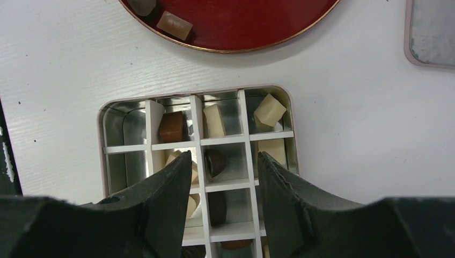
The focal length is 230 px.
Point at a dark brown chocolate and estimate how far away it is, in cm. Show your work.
Position in the image: (171, 124)
Edge pixels: (159, 127), (182, 127)
Size in the image = 182 - 159 = 23 px
True size ≈ 2.4 cm
Depth = focal length * true size / size in the image = 230 * 2.4 / 23 = 24.0 cm
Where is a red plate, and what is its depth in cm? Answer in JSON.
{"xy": [237, 25], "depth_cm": 26.8}
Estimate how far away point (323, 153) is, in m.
0.26
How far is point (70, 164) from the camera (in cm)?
26.7
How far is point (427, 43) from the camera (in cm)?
26.4
